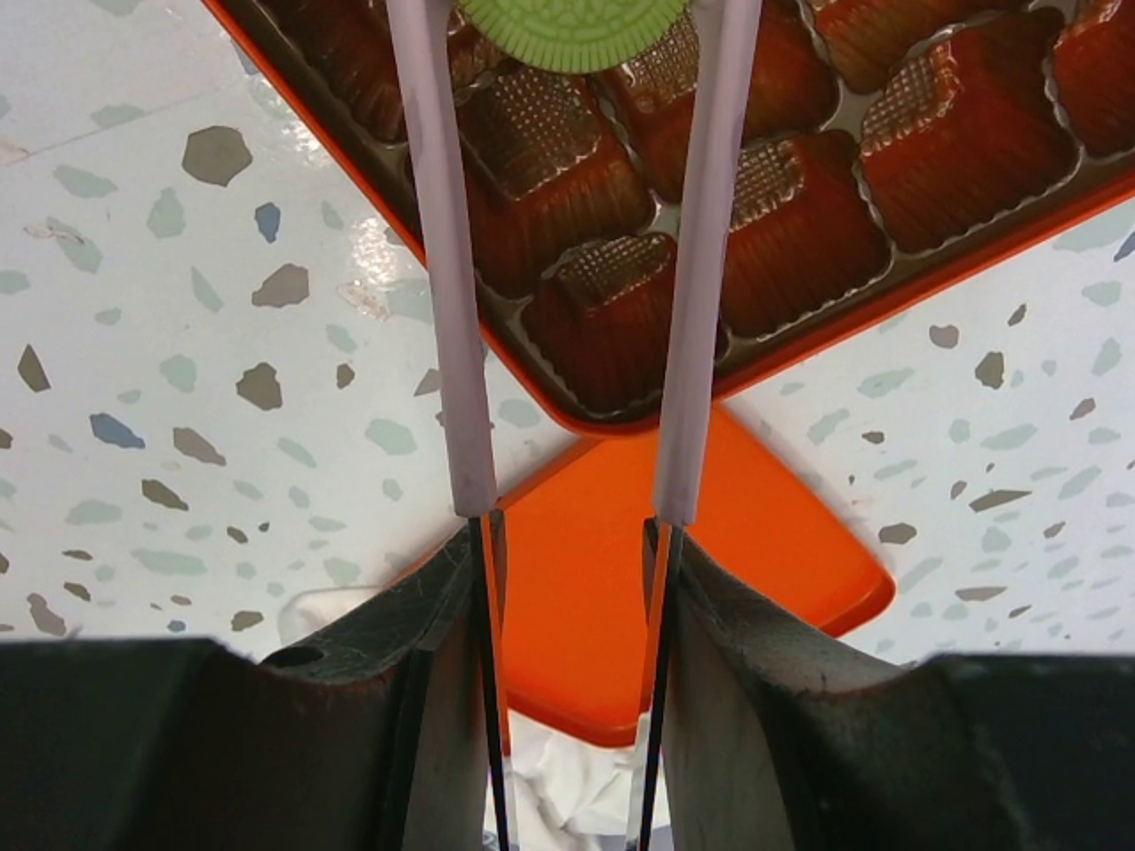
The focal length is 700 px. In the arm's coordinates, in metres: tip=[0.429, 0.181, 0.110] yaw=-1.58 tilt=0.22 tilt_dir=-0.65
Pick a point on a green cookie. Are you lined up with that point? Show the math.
Green cookie: pixel (571, 27)
Where the gripper would land: (557, 413)
Error right in the picture ~ 0.002 m
Error up in the picture ~ 0.089 m
Picture right, in the arm's axes = (cos(yaw), sin(yaw)) = (cos(-1.58), sin(-1.58)) = (-0.009, -1.000)
Picture up, in the arm's axes = (-sin(yaw), cos(yaw)) = (1.000, -0.009)
Move = error right * picture right + error up * picture up = 0.002 * (-0.009, -1.000) + 0.089 * (1.000, -0.009) = (0.089, -0.003) m
Goal = tip + move = (0.429, 0.181) + (0.089, -0.003) = (0.518, 0.178) m
Distance to move = sqrt(0.089**2 + (-0.003)**2) = 0.089 m
Lined up (within 0.02 m)? 0.089 >= 0.02, so no
